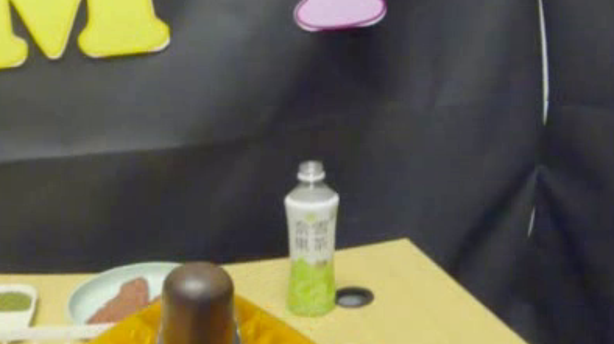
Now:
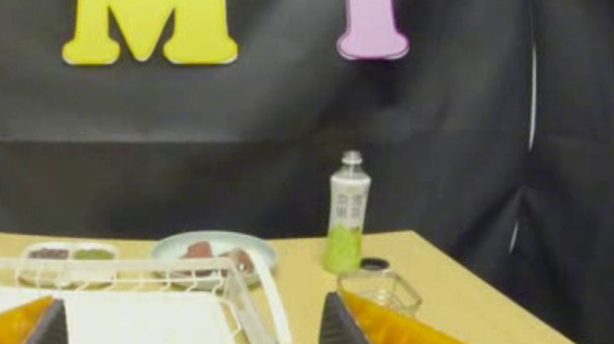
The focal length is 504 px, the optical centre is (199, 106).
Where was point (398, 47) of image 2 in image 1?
[371, 11]
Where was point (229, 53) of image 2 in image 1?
[160, 38]
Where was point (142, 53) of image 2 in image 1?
[54, 49]
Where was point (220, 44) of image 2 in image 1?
[147, 28]
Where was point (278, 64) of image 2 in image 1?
[222, 45]
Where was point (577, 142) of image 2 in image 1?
[601, 114]
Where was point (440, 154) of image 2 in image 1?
[436, 138]
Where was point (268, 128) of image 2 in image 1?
[218, 126]
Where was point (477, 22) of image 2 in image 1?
out of view
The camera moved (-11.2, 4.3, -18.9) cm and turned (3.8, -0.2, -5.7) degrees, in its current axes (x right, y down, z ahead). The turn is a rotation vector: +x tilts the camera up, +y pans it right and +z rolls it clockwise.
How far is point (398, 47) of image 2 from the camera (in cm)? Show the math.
Match in image 1: (371, 11)
Lens distortion: too large to triangulate
Estimated depth ≈ 100.9 cm
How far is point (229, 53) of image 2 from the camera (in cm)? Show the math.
Match in image 1: (160, 38)
Lens distortion: too large to triangulate
Estimated depth ≈ 99.9 cm
